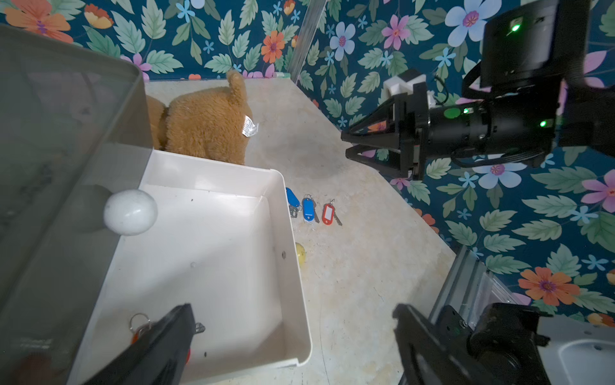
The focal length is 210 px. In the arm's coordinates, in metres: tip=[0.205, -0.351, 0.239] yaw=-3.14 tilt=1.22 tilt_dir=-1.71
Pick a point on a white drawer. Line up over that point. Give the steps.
White drawer: at (296, 266)
Going straight down, the gripper lands at: (226, 366)
Gap right in the image ≈ 0.041 m
Gap up in the image ≈ 0.072 m
Image right, in the arm's axes = (cos(yaw), sin(yaw)) = (cos(-3.14), sin(-3.14)) = (-1.000, -0.002)
Image up, in the arm's axes = (-sin(yaw), cos(yaw)) = (0.002, -1.000)
Move = gap right · image right + gap up · image up = 0.041 · (-1.000, -0.002) + 0.072 · (0.002, -1.000) = (-0.041, -0.072) m
Goal = tip + move = (0.205, -0.351) + (-0.041, -0.072) = (0.164, -0.423) m
Length of the move = √((-0.041)² + (-0.072)²) = 0.083 m
Lined up to begin with (within 0.02 m)? 0.083 ≥ 0.02, so no
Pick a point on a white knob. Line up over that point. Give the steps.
White knob: at (130, 212)
Going straight down, the gripper lands at: (226, 366)
Gap right in the image ≈ -0.095 m
Gap up in the image ≈ 0.055 m
Image right, in the arm's axes = (cos(yaw), sin(yaw)) = (cos(-3.14), sin(-3.14)) = (-1.000, -0.002)
Image up, in the arm's axes = (-sin(yaw), cos(yaw)) = (0.002, -1.000)
Move = gap right · image right + gap up · image up = -0.095 · (-1.000, -0.002) + 0.055 · (0.002, -1.000) = (0.095, -0.055) m
Goal = tip + move = (0.205, -0.351) + (0.095, -0.055) = (0.300, -0.406) m
Length of the move = √(0.095² + (-0.055)²) = 0.110 m
Lined up to begin with (within 0.02 m)? 0.110 ≥ 0.02, so no
